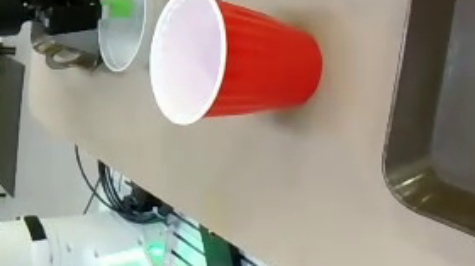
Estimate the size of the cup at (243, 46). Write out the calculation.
Real span ≈ 12.6 cm
Edge pixels: (149, 63), (310, 35)
Apparent span = √((310 - 149)² + (63 - 35)²) = 163 px
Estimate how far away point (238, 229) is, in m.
0.562
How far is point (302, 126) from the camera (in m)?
0.494
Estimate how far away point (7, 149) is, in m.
3.900
